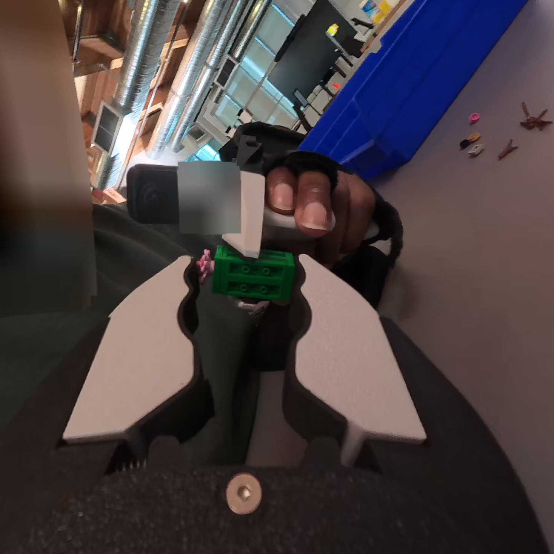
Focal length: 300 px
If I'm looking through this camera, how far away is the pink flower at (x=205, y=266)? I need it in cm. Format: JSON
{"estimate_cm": 12.1}

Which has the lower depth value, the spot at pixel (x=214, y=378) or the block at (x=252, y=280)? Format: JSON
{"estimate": "block at (x=252, y=280)"}

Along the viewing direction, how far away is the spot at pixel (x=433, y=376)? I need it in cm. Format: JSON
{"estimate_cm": 7.9}

